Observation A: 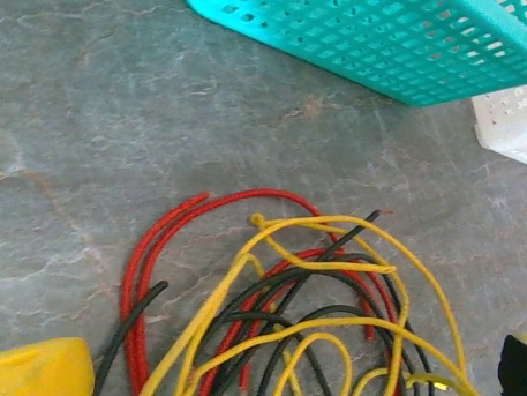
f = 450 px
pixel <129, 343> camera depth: 15.9 centimetres
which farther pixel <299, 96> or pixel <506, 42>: pixel <299, 96>
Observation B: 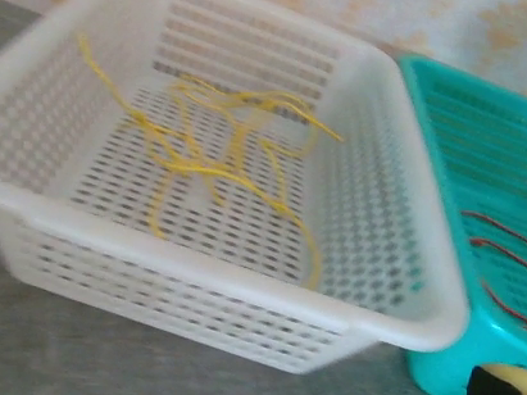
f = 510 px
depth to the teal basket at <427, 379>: 32.6 centimetres
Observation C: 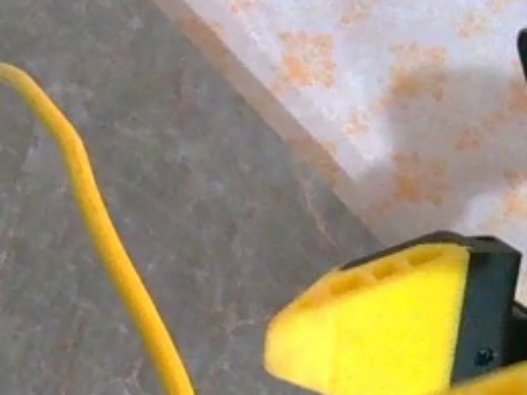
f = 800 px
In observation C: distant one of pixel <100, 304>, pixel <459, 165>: pixel <459, 165>
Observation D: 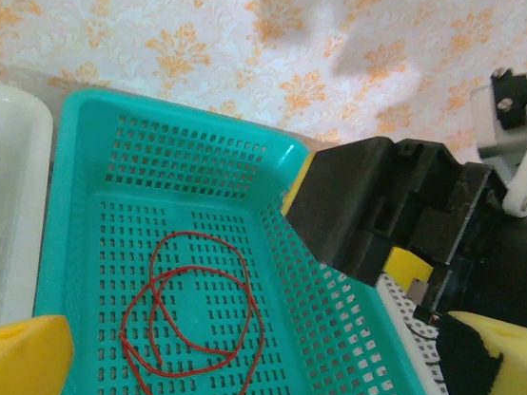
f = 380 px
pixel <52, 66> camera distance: 31.7 centimetres
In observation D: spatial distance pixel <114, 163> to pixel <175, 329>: 17.6 centimetres
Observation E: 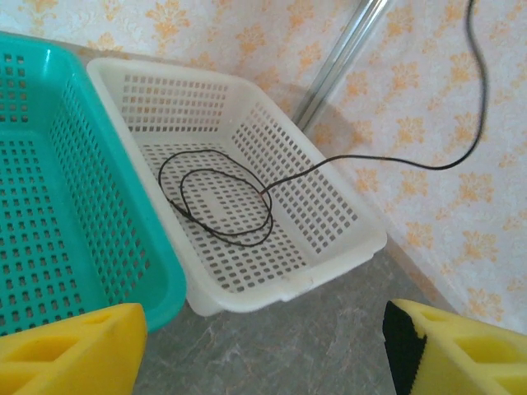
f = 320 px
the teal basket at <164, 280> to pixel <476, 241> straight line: 50.2 centimetres
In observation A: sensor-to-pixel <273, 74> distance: 24.8 centimetres
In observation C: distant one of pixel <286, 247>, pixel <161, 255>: pixel <286, 247>
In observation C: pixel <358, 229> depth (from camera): 66.0 centimetres
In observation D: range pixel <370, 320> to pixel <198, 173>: 23.2 centimetres
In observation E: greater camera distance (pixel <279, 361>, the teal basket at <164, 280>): pixel <279, 361>
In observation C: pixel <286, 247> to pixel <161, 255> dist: 12.4 centimetres
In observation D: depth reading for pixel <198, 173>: 41.9 centimetres
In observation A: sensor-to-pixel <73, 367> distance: 9.1 centimetres
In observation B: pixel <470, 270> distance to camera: 27.5 centimetres
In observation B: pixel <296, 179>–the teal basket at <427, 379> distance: 19.9 centimetres
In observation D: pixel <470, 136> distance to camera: 55.3 centimetres
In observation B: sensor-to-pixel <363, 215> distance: 36.1 centimetres
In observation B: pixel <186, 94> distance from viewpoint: 49.0 centimetres
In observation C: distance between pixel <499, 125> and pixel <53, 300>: 41.6 centimetres
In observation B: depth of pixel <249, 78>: 49.8 centimetres
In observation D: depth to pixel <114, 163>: 37.6 centimetres
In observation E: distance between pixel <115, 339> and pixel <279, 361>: 29.5 centimetres
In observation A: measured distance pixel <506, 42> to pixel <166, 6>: 15.7 centimetres
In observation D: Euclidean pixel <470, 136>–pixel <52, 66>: 54.1 centimetres
